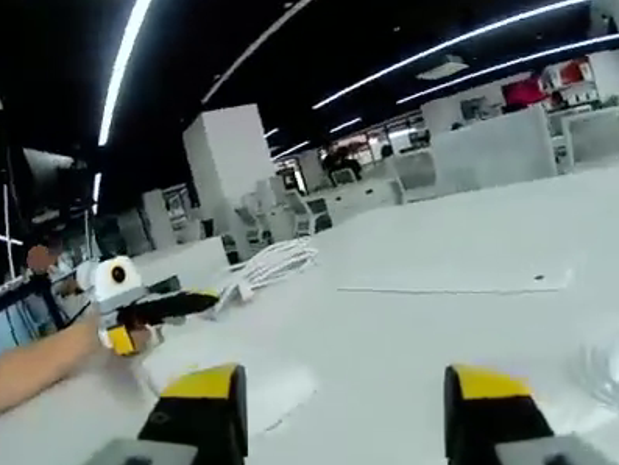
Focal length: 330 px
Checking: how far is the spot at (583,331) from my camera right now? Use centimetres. About 15.9 centimetres.
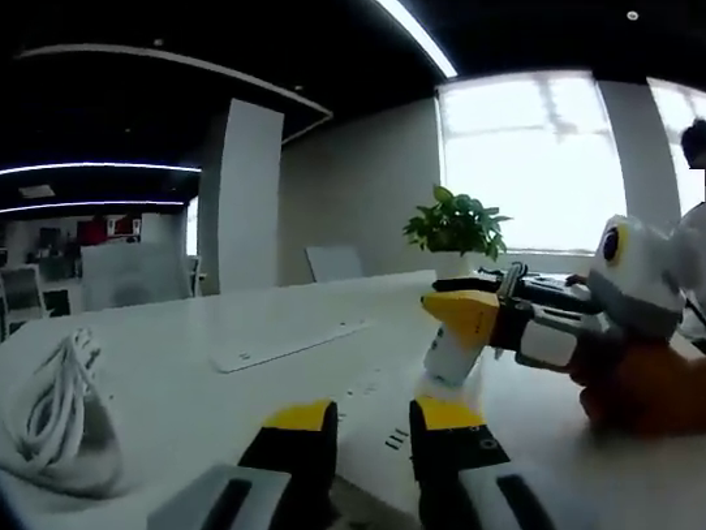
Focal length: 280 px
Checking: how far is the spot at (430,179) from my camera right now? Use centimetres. About 244.8 centimetres.
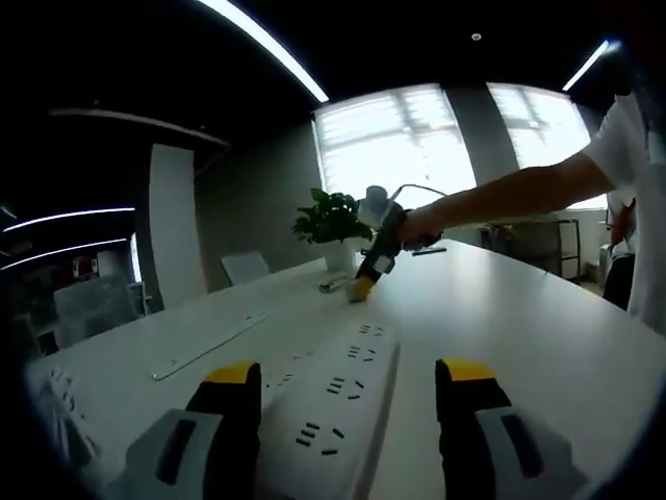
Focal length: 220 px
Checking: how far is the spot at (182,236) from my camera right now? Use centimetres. About 217.5 centimetres.
